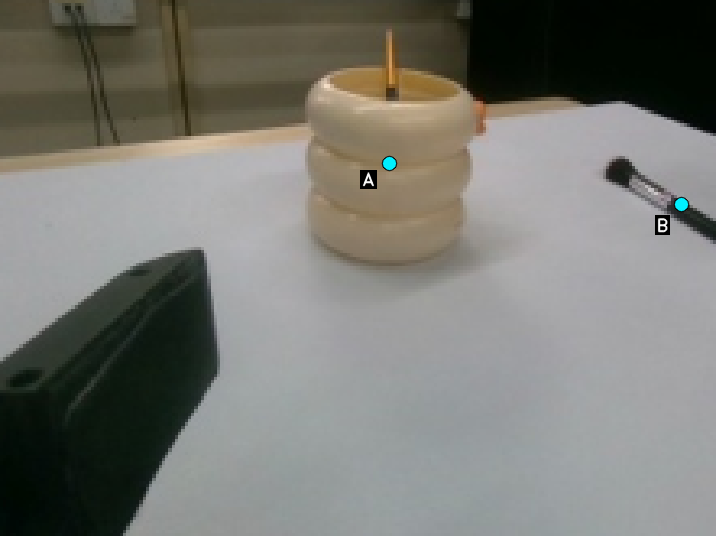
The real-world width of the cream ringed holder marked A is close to 95 millimeters.
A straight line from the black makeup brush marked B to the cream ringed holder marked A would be 256 millimeters long.
